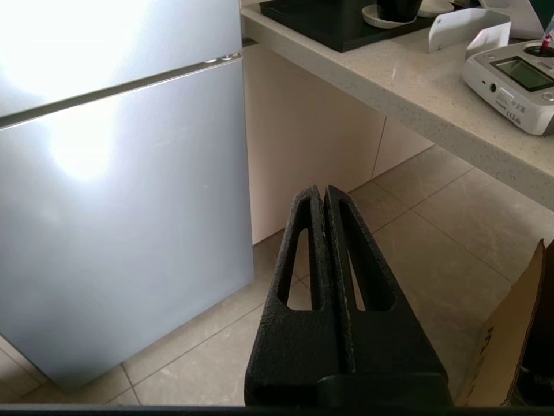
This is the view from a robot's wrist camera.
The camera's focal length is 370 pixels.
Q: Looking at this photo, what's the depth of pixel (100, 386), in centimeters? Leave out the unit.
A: 105.8
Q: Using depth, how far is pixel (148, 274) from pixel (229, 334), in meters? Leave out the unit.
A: 0.369
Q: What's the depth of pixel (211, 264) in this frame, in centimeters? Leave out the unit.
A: 106.2
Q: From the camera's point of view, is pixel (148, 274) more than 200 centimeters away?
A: no
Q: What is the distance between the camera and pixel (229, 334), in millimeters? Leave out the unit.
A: 1164
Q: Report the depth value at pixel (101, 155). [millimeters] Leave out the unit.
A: 678
